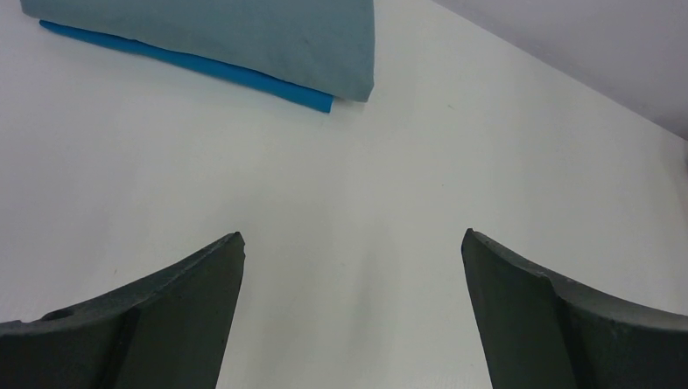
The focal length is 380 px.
[request] what is distance of the surface at (463, 385) to the camera
Report lengths in inches. Roughly is fine. Reply in plain English.
[reply] 13 in from the camera.
[request] Work out which of the desk seen at (419, 177) and the blue tee seen at (235, 72) is closer to the camera. Reply in plain English.
[reply] the blue tee
[request] From the desk seen at (419, 177), how far is the grey-blue tee seen at (227, 28) in inches? Roughly is fine. Reply in plain English.
[reply] Best guess: 9 in.
[request] Tell me the distance from the viewpoint to the grey-blue tee seen at (227, 28). Report lengths in inches. Roughly is fine. Reply in plain English.
[reply] Roughly 13 in from the viewpoint.
